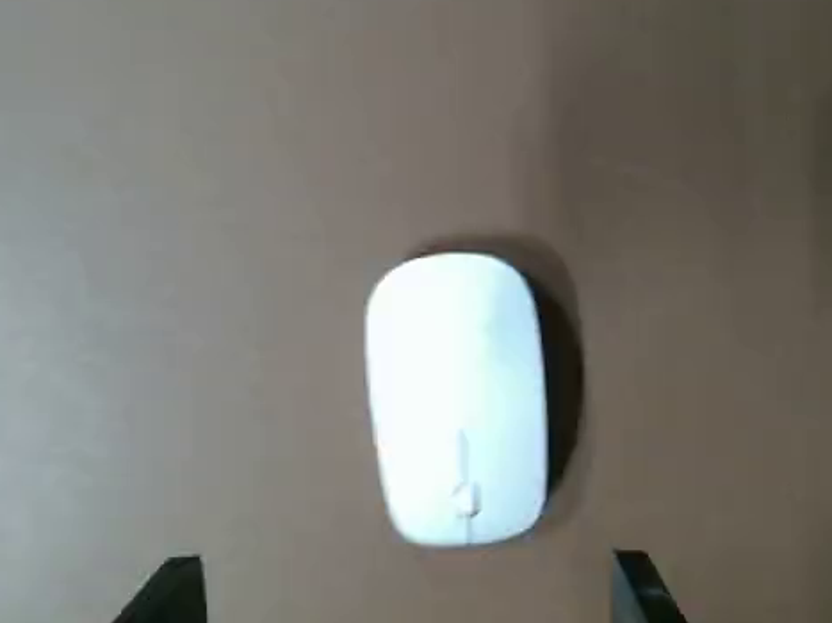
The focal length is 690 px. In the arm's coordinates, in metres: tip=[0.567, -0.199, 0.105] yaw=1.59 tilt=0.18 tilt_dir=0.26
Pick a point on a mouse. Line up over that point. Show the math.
Mouse: at (455, 349)
Going straight down, the gripper lands at: (416, 409)
Offset right in the image ≈ 0.013 m
Offset up in the image ≈ 0.022 m
Image right, in the arm's axes = (cos(yaw), sin(yaw)) = (cos(1.59), sin(1.59)) = (-0.019, 1.000)
Image up, in the arm's axes = (-sin(yaw), cos(yaw)) = (-1.000, -0.019)
Move = offset right × image right + offset up × image up = 0.013 × (-0.019, 1.000) + 0.022 × (-1.000, -0.019) = (-0.022, 0.013) m
Goal = tip + move = (0.567, -0.199) + (-0.022, 0.013) = (0.545, -0.186) m
Distance to move = √((-0.022)² + 0.013²) = 0.026 m
Lined up already (within 0.02 m)? 0.026 ≥ 0.02, so no
